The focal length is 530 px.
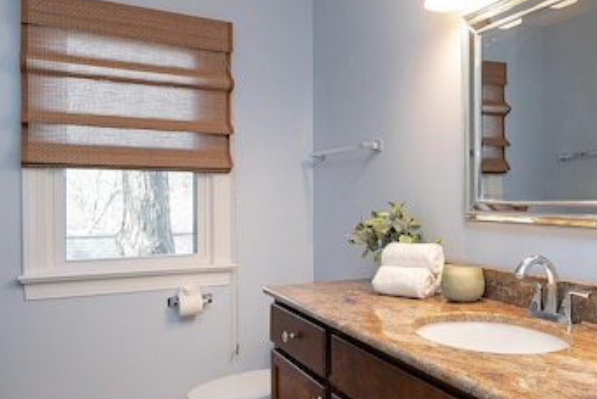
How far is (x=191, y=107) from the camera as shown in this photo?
108 inches

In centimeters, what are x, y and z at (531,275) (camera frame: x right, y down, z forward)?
(67, 22, 144)

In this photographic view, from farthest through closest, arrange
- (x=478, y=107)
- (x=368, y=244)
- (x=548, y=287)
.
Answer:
(x=368, y=244) → (x=478, y=107) → (x=548, y=287)

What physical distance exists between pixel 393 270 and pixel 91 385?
1.66 m

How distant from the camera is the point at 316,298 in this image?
1721 mm

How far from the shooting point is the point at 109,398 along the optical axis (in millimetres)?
2665

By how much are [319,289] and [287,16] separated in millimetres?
1691

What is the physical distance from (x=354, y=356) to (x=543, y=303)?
0.53 m

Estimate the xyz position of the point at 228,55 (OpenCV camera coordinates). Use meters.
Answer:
(-0.33, -0.72, 2.81)

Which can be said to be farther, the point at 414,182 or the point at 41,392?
the point at 41,392

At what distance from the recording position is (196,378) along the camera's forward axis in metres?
2.79

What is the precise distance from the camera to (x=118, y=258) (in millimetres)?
2739

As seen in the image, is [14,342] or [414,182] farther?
[14,342]

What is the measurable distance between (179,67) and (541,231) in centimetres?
193

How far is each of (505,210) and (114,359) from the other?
6.47 ft

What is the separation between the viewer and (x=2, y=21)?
253 centimetres

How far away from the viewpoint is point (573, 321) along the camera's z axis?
1.27 metres

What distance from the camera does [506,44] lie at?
158cm

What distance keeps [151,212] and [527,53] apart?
1958 millimetres

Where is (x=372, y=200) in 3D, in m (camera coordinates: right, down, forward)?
(0.34, 0.00, 2.40)

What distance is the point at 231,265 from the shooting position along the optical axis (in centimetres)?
284

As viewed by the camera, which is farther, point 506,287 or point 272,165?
point 272,165

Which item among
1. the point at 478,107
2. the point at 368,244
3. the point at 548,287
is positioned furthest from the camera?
the point at 368,244
